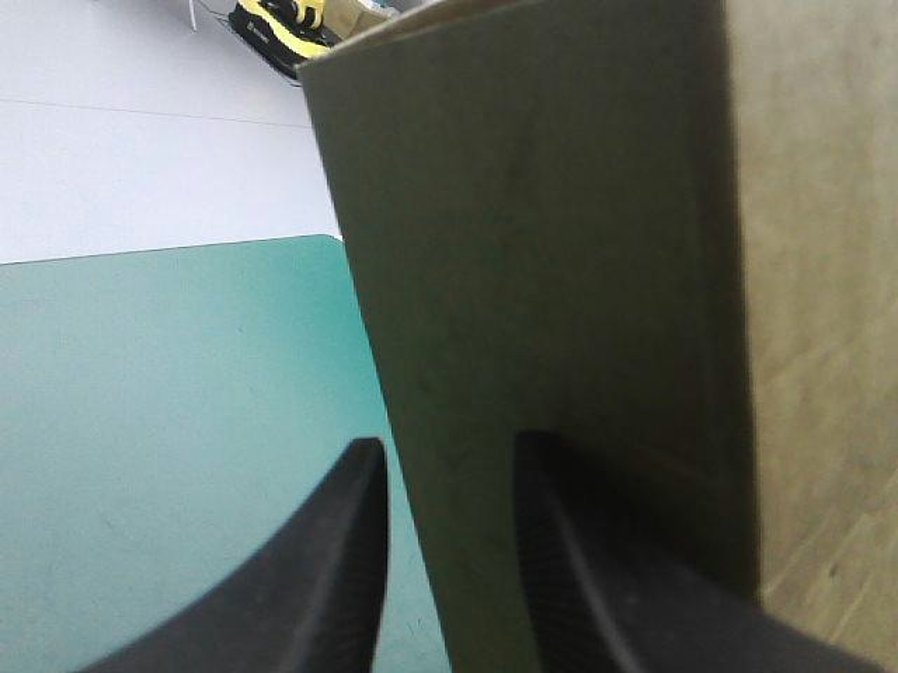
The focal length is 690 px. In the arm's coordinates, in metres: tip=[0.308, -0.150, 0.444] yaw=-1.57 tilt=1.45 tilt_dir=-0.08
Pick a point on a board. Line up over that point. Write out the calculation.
Board: pixel (561, 253)
Spot straight below the gripper: (452, 484)
Error right in the image ≈ -0.010 m (measured parallel to the ground, though from here the point appears right of the landing spot)
Error up in the image ≈ -0.001 m
Image right, in the arm's axes = (cos(yaw), sin(yaw)) = (cos(-1.57), sin(-1.57)) = (0.001, -1.000)
Image up, in the arm's axes = (-sin(yaw), cos(yaw)) = (1.000, 0.001)
Move = error right × image right + error up × image up = -0.010 × (0.001, -1.000) + (-0.001) × (1.000, 0.001) = (-0.001, 0.010) m
Target = tip + move = (0.308, -0.150) + (-0.001, 0.010) = (0.307, -0.140) m
Distance to move = √((-0.001)² + 0.010²) = 0.010 m
Lined up already (within 0.02 m)? 0.010 < 0.02, so yes
